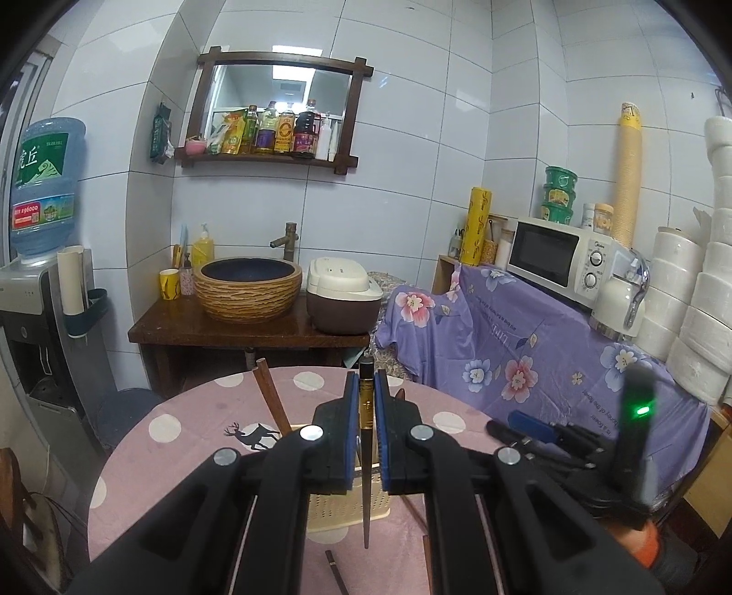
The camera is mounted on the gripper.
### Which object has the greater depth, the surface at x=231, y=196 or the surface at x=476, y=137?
It would be the surface at x=476, y=137.

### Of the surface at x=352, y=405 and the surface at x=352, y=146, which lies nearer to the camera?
The surface at x=352, y=405 is nearer.

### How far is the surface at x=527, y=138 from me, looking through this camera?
Its depth is about 96.3cm.

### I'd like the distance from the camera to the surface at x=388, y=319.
Roughly 91.9cm.

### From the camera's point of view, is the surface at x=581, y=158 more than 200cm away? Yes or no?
No

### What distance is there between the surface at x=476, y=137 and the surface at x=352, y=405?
156.1cm or so.

